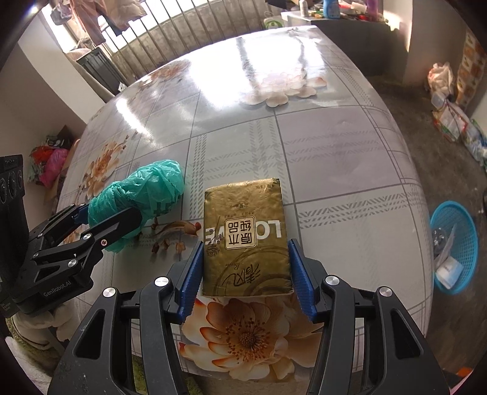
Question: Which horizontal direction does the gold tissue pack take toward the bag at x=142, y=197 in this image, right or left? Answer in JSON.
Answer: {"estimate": "left"}

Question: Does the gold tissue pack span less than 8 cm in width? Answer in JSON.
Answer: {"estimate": true}

